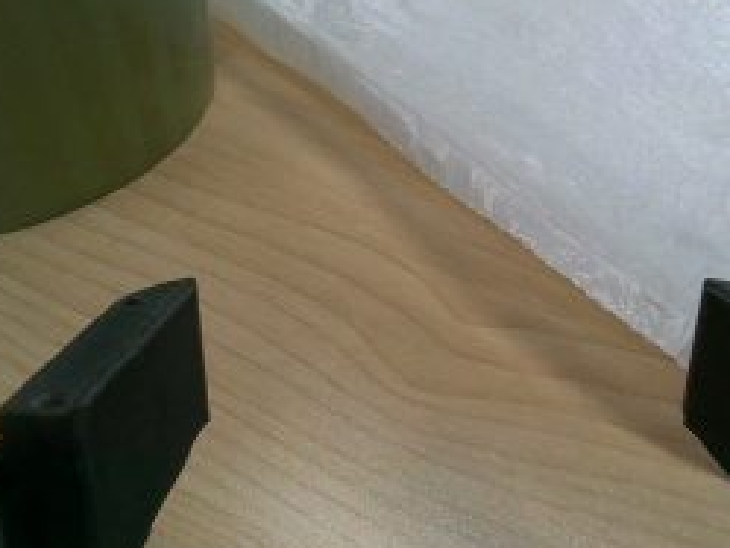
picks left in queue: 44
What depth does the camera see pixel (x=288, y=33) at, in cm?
26.4 cm
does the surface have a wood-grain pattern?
Yes, it does.
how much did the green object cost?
Can't tell from a photo.
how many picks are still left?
44 picks
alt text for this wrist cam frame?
Two dark gripper fingers over a wood-grain surface, with a green curved object and a whitish translucent sheet-like item nearby.
